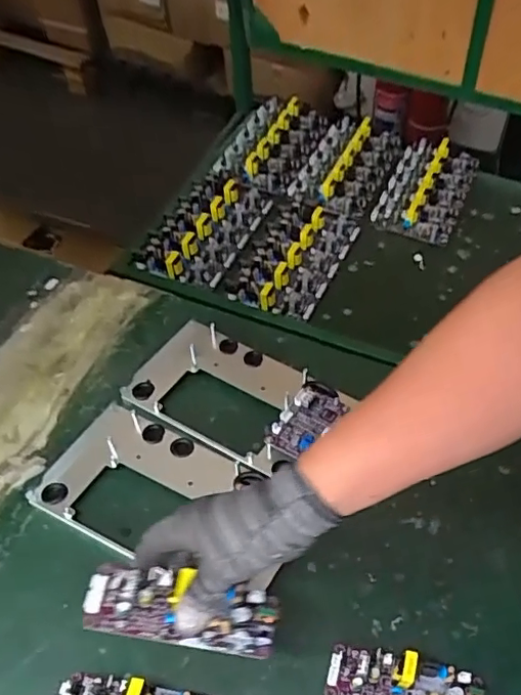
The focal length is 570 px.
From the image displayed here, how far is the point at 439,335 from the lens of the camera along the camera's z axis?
0.378 meters

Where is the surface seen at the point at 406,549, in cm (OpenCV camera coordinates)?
(15.6, 21.2, 55.9)

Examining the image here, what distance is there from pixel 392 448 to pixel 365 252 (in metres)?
0.708

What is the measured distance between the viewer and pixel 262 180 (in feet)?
3.865

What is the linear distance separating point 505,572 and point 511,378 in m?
0.286

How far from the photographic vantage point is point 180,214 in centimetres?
107.3

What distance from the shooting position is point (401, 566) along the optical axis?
545mm

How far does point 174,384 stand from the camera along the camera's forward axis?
712 millimetres

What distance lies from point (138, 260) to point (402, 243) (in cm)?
44.8

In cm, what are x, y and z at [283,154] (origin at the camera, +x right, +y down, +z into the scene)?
(5.7, -34.4, 123.6)

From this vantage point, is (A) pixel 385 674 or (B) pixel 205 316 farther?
(B) pixel 205 316

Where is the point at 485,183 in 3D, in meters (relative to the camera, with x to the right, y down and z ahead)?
(0.449, -0.301, 1.191)

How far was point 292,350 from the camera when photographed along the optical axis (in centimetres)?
75.1

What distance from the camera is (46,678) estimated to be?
48.6 centimetres

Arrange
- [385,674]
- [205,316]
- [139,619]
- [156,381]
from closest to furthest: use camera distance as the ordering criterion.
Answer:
[139,619], [385,674], [156,381], [205,316]

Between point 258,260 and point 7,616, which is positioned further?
point 258,260

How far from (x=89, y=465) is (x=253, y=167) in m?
0.735

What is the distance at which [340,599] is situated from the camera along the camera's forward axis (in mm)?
526

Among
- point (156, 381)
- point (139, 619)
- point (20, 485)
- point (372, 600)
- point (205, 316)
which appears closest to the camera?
point (139, 619)

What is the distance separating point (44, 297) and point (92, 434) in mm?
264

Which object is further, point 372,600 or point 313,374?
point 313,374

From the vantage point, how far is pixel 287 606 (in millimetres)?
521

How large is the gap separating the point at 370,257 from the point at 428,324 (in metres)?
0.174
